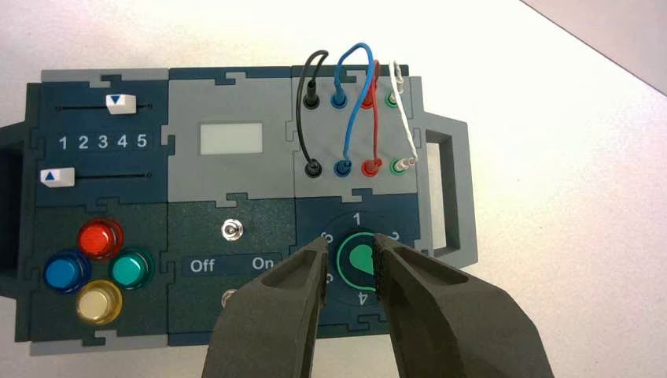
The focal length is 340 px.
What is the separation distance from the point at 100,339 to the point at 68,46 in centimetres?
30.2

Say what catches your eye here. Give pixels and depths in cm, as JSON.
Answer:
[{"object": "green knob", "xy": [357, 255], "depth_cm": 24.1}, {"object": "box", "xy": [229, 94], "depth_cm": 26.8}]

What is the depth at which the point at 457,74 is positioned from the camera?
0.368m

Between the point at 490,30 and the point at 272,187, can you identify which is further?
the point at 490,30

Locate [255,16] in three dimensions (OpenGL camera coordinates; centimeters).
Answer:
(-8.0, 19.0, -36.4)

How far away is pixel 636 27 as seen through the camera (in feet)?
1.254

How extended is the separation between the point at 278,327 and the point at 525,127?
38.5 centimetres

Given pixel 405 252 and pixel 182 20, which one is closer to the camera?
pixel 405 252

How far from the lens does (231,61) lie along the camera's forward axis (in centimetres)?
35.8

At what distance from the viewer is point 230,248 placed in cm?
25.7

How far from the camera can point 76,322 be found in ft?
0.808

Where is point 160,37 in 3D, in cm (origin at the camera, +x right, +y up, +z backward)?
(-18.1, 16.5, -35.6)

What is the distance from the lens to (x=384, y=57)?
0.366 metres

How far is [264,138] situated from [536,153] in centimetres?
29.5

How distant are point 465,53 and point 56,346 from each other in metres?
0.461

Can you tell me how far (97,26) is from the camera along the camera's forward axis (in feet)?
1.162

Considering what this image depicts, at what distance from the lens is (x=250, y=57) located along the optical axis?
35.9cm

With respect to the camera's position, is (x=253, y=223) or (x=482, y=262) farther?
(x=482, y=262)
